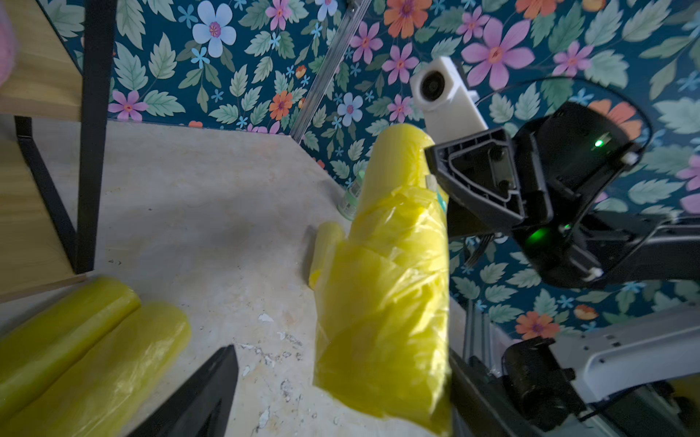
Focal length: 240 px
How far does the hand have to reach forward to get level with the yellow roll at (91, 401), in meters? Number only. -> 0.029
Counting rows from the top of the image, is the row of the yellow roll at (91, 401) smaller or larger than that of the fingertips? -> larger
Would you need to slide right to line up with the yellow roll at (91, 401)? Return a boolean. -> false
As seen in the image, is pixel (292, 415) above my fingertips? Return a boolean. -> false
